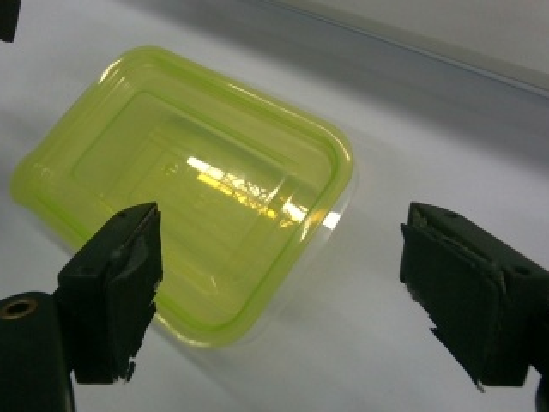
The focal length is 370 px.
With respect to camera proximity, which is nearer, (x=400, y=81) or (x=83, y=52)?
(x=400, y=81)

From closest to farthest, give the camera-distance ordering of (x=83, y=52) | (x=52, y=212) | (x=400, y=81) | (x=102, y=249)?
(x=102, y=249), (x=52, y=212), (x=400, y=81), (x=83, y=52)

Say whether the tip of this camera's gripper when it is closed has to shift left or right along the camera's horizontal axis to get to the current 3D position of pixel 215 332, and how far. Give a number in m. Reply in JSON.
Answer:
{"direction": "left", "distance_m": 0.024}

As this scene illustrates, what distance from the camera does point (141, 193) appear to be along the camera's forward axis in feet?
0.729

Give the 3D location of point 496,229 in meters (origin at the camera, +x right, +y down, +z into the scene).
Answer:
(0.108, 0.011, 0.189)

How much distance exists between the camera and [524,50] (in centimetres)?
20.9

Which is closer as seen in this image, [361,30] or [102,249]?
[102,249]

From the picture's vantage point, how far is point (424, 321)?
0.179 metres

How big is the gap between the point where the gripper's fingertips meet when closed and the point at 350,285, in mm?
92

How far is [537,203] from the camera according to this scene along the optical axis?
0.625 ft

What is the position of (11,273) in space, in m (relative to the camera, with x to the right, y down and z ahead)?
(-0.165, 0.042, 0.221)

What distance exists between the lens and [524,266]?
2.77 inches

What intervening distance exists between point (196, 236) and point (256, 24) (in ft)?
0.520

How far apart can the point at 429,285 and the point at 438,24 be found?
0.195 m

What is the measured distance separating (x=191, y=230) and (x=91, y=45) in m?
0.186

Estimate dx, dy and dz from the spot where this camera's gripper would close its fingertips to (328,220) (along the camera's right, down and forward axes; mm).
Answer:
(28, 1, 91)

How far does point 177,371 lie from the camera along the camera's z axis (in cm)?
18.7

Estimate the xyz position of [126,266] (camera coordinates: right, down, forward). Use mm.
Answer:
(-30, 12, 74)

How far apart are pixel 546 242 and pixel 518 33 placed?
11.6 centimetres

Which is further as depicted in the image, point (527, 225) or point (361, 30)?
point (361, 30)

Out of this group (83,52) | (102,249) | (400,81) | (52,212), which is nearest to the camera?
(102,249)

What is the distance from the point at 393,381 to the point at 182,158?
0.164 meters

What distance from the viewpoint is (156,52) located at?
20.2 cm

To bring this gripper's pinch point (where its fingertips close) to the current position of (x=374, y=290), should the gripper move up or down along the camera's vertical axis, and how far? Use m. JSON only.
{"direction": "down", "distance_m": 0.035}

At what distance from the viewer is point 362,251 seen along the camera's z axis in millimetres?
195

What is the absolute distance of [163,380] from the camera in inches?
7.33

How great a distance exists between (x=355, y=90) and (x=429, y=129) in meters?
0.050
